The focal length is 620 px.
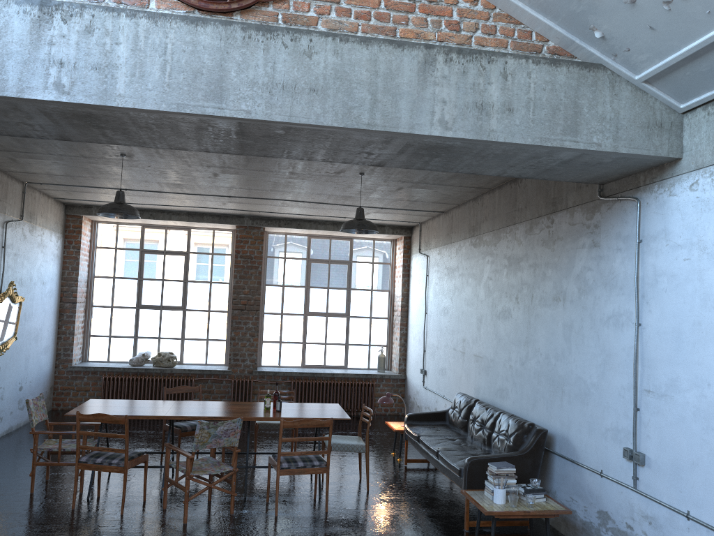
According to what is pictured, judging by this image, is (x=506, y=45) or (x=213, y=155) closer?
(x=506, y=45)

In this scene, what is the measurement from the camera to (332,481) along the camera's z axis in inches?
303

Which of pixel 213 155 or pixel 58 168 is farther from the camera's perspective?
pixel 58 168

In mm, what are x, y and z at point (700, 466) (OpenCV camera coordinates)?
(2432, 1405, 4380)

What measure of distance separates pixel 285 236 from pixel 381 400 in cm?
536

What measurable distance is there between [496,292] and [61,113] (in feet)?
18.8

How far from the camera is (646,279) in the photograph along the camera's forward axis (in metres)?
5.09

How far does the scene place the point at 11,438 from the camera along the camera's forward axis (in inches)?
362

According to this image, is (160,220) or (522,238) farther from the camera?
(160,220)

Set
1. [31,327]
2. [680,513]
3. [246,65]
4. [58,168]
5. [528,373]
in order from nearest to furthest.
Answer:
[246,65] → [680,513] → [528,373] → [58,168] → [31,327]

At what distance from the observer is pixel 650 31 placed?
414cm

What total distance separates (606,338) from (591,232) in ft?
3.41

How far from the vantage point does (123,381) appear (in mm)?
11667

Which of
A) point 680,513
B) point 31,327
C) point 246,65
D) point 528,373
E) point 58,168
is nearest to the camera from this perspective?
point 246,65

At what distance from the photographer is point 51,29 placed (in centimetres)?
402

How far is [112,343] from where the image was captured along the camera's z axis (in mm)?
12626

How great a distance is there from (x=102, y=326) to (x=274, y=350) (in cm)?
351

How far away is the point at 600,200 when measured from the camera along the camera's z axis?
5.84 meters

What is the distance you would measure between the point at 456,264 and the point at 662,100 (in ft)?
17.8

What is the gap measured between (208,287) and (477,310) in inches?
251

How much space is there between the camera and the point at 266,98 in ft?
13.9

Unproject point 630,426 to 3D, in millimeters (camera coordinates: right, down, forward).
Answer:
(2302, 1328, 5200)

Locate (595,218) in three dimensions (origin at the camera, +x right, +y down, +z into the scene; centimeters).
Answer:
(228, -48, 592)
